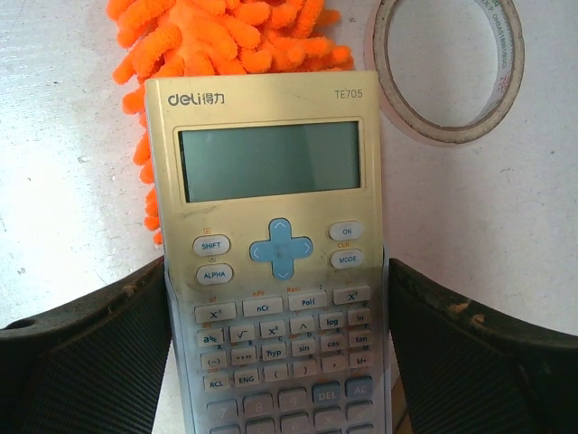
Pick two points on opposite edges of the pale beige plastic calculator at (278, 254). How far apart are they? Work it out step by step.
True span ≈ 7.0 cm
Edges: (165, 259), (383, 251)
Apparent span = sqrt((383 - 165)^2 + (259 - 251)^2) = 218 px
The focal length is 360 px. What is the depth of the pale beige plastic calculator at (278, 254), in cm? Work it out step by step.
Depth = focal length * true span / apparent span = 360 * 7.0 / 218 = 11.6 cm
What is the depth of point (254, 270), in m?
0.112
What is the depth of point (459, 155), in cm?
19.8
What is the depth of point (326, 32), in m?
0.174
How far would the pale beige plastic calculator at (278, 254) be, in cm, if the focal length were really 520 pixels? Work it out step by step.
Depth = focal length * true span / apparent span = 520 * 7.0 / 218 = 16.7 cm
